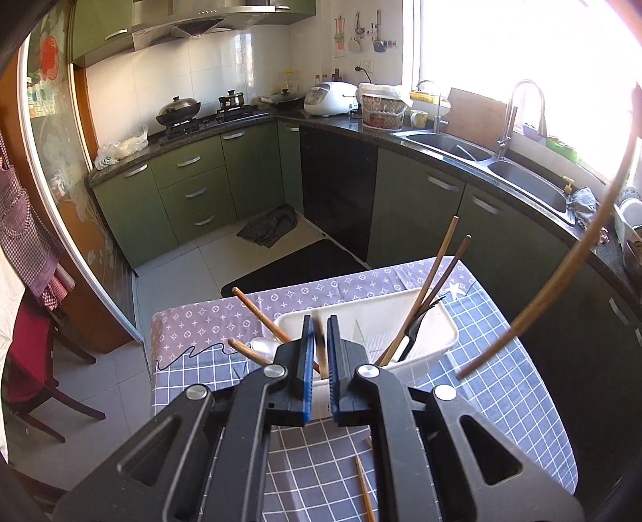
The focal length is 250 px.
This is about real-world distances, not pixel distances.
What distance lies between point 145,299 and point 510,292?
1914 millimetres

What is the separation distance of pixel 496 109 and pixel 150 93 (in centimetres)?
220.1

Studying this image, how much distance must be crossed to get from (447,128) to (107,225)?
2.086m

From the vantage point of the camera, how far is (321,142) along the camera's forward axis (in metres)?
1.209

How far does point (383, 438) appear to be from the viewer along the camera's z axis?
5.2 cm

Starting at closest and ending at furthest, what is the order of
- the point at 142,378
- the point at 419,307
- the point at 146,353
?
1. the point at 419,307
2. the point at 142,378
3. the point at 146,353

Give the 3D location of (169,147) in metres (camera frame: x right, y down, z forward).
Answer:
(-0.876, -0.675, 1.141)

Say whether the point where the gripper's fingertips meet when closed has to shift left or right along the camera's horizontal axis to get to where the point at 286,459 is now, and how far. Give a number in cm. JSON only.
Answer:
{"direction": "left", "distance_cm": 3.8}

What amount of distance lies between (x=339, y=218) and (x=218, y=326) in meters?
1.150

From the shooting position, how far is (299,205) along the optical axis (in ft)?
5.818

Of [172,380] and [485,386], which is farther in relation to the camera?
[172,380]

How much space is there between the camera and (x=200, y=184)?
1.409 meters

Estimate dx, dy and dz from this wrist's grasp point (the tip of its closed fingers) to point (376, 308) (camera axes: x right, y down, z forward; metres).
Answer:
(0.051, 0.005, 0.080)

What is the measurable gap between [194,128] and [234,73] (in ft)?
2.221

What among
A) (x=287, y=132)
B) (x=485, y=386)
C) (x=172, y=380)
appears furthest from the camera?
(x=287, y=132)

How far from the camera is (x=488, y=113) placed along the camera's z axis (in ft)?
2.742

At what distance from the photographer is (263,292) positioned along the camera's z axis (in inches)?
16.58

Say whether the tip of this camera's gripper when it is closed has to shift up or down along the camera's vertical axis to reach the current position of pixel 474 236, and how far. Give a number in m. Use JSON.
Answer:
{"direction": "up", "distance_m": 0.128}

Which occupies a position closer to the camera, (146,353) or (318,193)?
(146,353)

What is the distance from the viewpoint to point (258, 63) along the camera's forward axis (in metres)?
1.518

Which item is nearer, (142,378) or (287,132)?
(142,378)

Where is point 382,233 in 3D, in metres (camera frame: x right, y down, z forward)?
(0.306, -0.144, 1.156)

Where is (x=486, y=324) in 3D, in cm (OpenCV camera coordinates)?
(29.2, 10.6, 34.8)

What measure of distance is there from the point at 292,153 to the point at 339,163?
18.14 inches

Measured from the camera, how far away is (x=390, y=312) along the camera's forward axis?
0.705ft

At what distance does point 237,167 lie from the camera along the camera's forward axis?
150.7cm

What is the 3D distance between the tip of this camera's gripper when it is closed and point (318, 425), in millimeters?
208
